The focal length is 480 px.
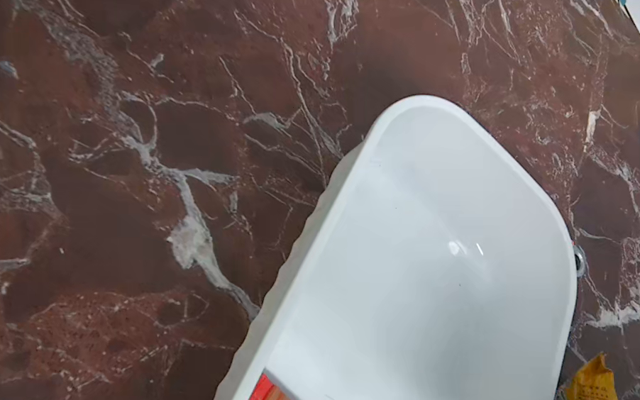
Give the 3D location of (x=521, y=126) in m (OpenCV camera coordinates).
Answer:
(0.167, -0.056, 0.387)

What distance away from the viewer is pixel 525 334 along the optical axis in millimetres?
298

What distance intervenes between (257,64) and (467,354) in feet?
0.720

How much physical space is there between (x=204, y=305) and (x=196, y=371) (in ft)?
0.098

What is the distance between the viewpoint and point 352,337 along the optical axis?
0.276 meters

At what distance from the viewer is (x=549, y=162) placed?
0.395 metres

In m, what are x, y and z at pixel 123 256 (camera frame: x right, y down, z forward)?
(-0.093, 0.026, 0.232)

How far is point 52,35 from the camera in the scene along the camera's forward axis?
0.776ft

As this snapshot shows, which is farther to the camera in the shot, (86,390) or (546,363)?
(546,363)

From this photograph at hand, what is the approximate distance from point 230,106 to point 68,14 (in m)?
0.087

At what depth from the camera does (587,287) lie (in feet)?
1.275

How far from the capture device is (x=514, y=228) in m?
0.303

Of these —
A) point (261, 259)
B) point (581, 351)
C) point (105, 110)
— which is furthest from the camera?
point (581, 351)

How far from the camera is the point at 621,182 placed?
17.36 inches

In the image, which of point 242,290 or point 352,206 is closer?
point 242,290

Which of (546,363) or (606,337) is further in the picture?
(606,337)

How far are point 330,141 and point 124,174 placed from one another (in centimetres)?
12.0

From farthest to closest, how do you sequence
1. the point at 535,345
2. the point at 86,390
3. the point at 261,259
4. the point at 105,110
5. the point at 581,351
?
1. the point at 581,351
2. the point at 535,345
3. the point at 261,259
4. the point at 105,110
5. the point at 86,390

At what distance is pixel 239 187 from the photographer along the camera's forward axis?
0.265 metres

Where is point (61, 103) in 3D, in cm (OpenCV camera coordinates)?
(-12.1, -4.2, 23.3)

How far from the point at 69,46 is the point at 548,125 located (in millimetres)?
360

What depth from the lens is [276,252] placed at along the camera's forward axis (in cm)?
26.8

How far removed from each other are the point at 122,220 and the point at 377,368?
0.525 ft
